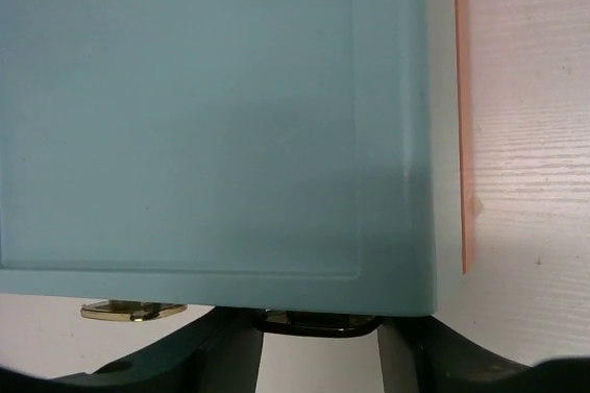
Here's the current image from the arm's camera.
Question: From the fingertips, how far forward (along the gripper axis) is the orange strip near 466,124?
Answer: Around 10.2 cm to go.

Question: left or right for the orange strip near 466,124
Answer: My answer: right.

